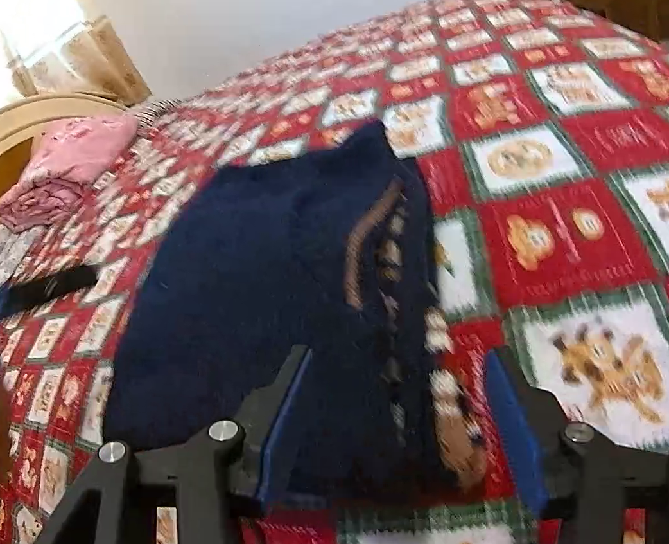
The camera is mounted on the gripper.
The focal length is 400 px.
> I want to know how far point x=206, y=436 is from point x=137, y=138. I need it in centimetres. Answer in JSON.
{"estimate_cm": 159.9}
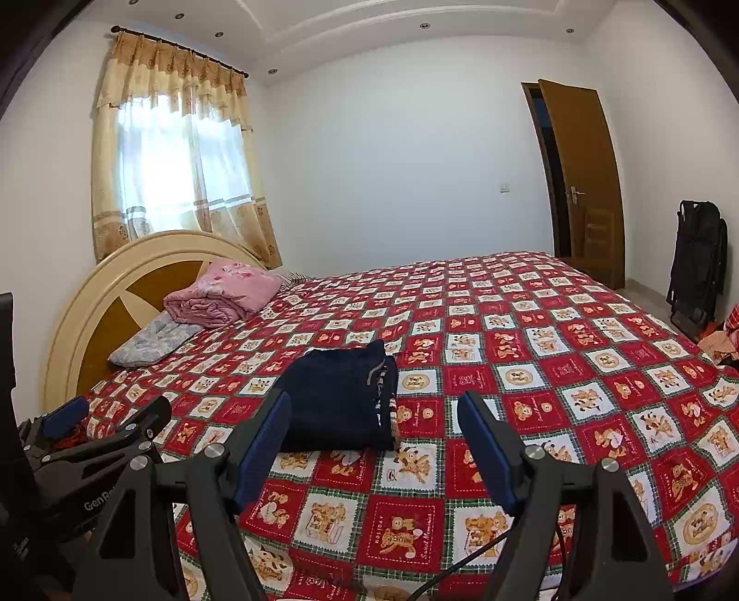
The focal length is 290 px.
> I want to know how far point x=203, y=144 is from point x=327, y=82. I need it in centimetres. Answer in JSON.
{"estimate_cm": 139.0}
